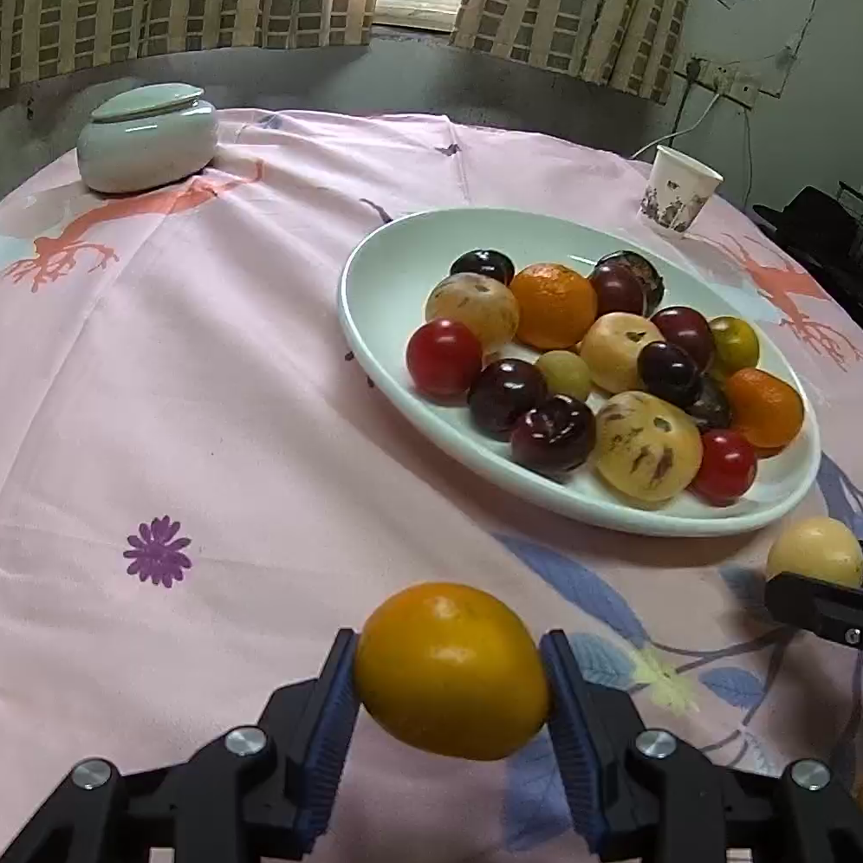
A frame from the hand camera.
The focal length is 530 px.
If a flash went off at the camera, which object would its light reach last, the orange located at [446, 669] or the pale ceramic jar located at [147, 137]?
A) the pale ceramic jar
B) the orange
A
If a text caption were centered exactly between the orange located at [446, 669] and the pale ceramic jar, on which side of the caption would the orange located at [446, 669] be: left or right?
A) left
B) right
B
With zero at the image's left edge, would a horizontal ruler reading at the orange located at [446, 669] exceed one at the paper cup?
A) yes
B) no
B
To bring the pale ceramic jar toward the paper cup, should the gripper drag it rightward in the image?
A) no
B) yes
B
